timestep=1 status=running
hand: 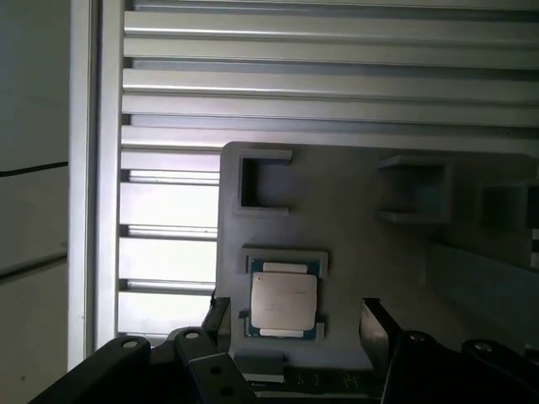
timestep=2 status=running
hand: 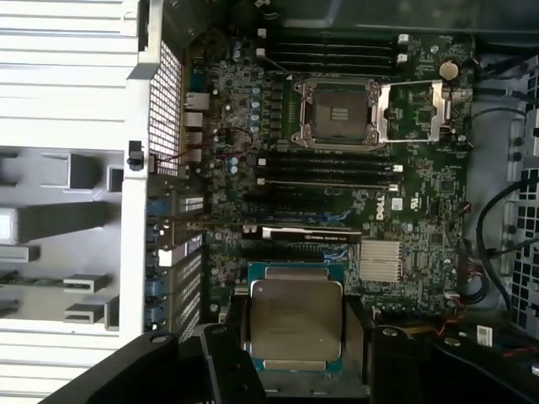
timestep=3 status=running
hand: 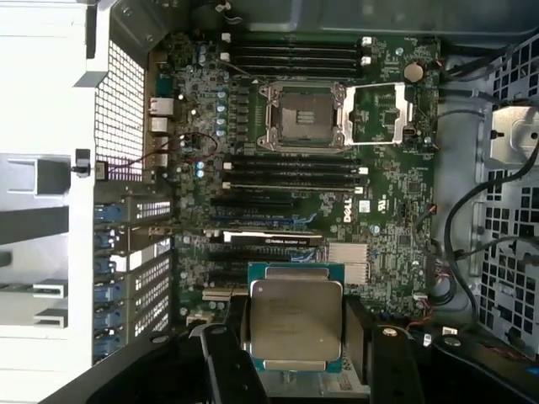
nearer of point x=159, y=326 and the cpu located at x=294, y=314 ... cpu located at x=294, y=314
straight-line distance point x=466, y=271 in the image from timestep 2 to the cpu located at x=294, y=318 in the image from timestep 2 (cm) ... 29.3
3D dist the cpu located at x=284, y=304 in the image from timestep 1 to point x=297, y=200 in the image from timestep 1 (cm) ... 7.0
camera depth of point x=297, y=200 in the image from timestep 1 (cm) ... 22.8
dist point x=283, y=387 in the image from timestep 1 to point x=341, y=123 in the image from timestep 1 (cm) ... 18.2
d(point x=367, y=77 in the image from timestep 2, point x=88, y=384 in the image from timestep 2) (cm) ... 36.6
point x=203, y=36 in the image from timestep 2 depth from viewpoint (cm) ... 35.7
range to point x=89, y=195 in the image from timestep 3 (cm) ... 22.0
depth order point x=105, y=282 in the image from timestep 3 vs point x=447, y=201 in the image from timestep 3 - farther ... point x=447, y=201 in the image from timestep 3
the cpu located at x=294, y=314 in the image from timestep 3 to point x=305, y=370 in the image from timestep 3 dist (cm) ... 2.8
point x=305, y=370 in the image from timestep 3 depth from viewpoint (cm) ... 15.8
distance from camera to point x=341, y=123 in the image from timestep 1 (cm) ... 23.3
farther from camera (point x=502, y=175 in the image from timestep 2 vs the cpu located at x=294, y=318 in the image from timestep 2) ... point x=502, y=175 in the image from timestep 2
